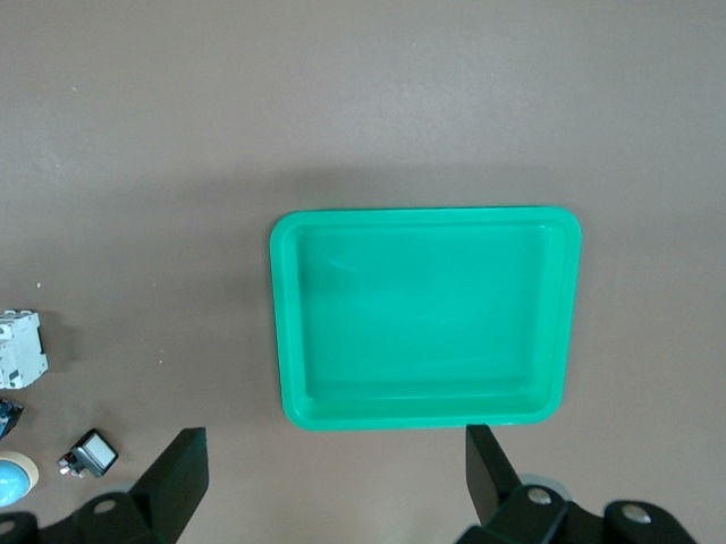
The z-distance from the camera to the green tray seen at 422,317 is 52 cm.
To grasp the green tray seen at 422,317, the jaws have to slide right.
